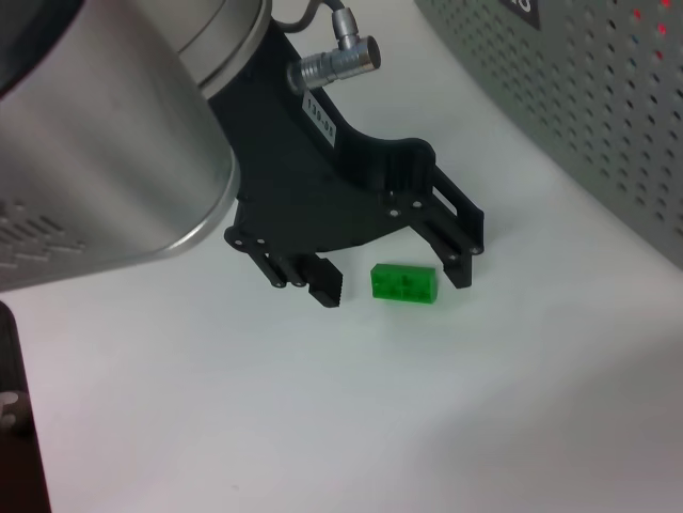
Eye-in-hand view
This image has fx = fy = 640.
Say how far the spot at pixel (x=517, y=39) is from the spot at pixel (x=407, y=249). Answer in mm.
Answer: The distance of the spot at pixel (x=517, y=39) from the spot at pixel (x=407, y=249) is about 115 mm.
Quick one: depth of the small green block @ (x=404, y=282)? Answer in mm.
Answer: The small green block @ (x=404, y=282) sits 321 mm from the camera.
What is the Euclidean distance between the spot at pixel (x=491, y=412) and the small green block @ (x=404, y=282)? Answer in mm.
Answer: The spot at pixel (x=491, y=412) and the small green block @ (x=404, y=282) are 74 mm apart.
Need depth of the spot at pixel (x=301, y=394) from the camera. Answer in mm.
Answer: The spot at pixel (x=301, y=394) appears at a camera distance of 320 mm.
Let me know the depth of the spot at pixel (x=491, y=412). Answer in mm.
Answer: Judging by eye, the spot at pixel (x=491, y=412) is 287 mm from the camera.
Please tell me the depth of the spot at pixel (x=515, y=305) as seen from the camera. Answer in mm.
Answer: The camera sees the spot at pixel (x=515, y=305) at a depth of 307 mm.
